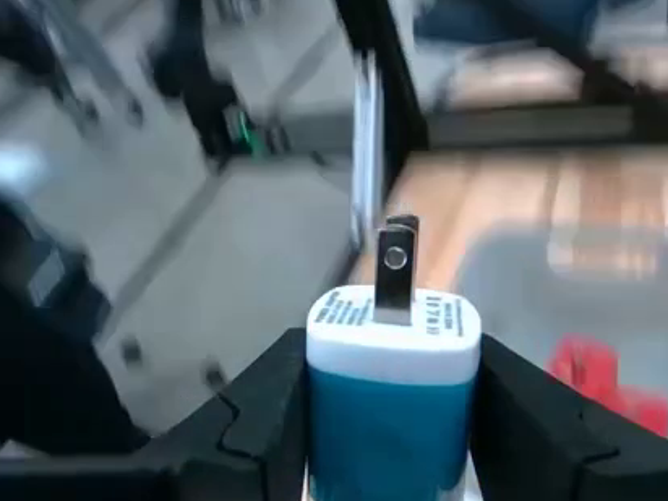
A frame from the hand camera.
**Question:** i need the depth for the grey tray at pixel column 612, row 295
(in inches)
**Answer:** I'd estimate 12.1in.

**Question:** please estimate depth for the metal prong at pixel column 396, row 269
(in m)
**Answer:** 0.092m or so.

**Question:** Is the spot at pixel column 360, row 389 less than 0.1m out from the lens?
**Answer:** yes

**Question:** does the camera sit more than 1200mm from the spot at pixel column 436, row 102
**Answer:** no

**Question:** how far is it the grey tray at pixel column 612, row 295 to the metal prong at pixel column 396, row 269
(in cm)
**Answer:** Around 26.6cm, point to point.

